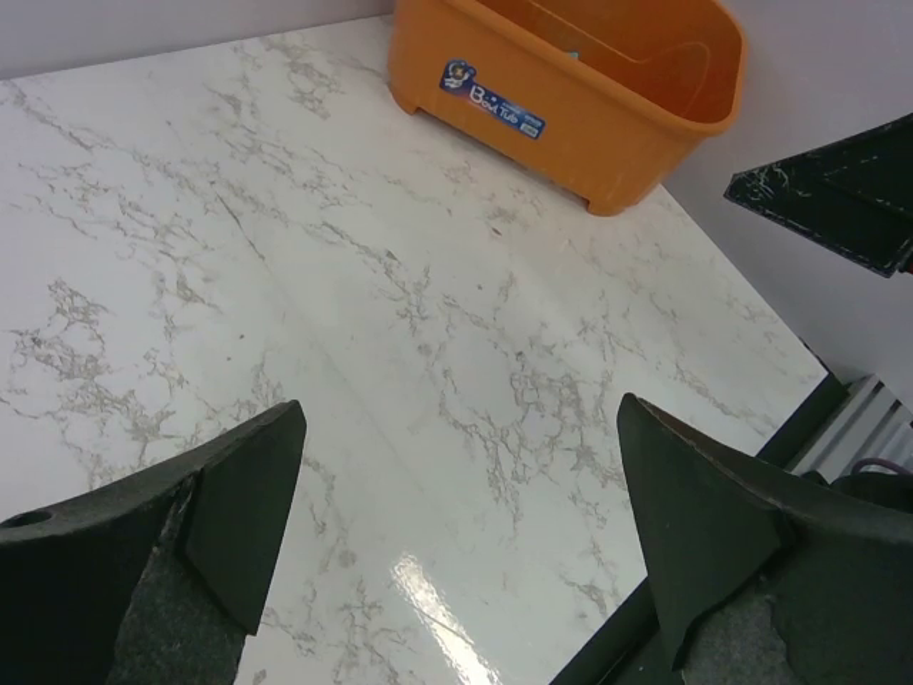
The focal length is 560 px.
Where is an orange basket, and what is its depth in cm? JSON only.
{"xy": [594, 92], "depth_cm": 53.1}
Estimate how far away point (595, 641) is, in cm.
45.4
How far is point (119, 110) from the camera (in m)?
0.533
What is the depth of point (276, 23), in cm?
63.9
